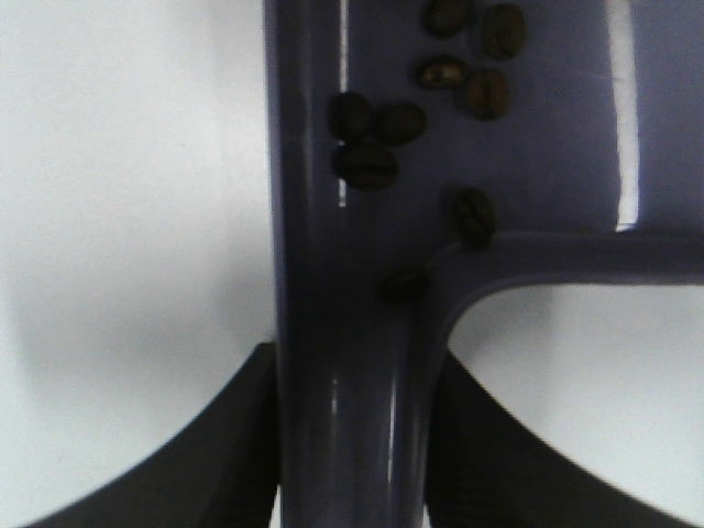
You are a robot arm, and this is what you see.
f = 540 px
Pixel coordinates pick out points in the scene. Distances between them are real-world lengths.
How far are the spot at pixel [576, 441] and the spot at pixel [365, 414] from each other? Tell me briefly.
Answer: They're about 5.7 cm apart.
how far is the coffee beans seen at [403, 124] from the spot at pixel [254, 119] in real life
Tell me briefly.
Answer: 3.3 cm
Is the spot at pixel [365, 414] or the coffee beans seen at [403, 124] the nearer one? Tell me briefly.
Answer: Closer: the coffee beans seen at [403, 124]
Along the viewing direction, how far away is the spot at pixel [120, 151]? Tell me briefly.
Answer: I'd estimate 12.4 cm.
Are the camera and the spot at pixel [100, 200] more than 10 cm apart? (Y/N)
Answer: Y
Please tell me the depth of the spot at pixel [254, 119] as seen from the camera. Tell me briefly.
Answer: 12.1 cm or so.
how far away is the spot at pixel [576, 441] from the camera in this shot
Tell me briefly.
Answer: Approximately 14.7 cm.
